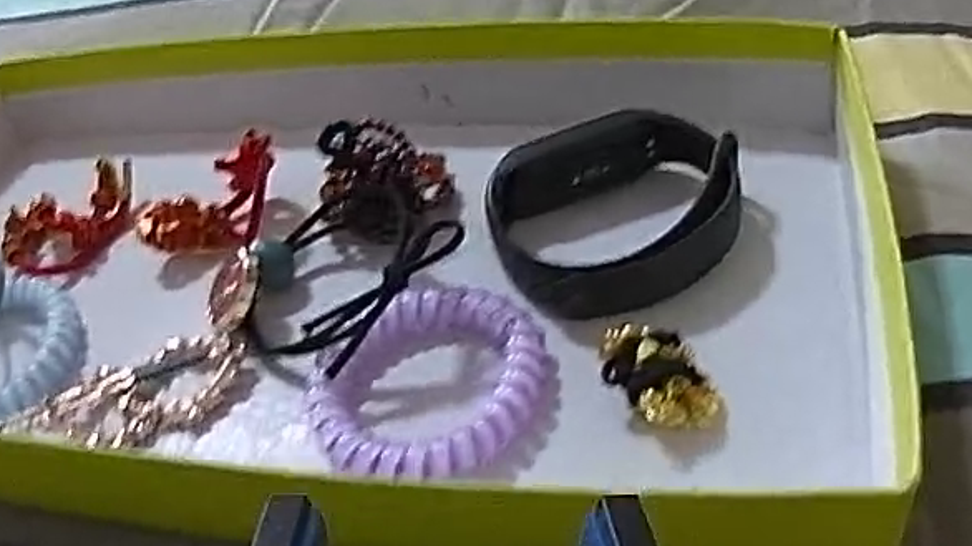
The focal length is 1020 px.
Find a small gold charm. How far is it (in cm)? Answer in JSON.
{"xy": [651, 367], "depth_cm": 20.7}
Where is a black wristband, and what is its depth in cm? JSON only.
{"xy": [614, 151], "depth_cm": 25.7}
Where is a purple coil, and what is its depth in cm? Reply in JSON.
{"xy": [430, 316], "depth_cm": 23.7}
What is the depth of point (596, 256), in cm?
25.0
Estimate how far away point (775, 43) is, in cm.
26.3
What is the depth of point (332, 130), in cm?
25.9
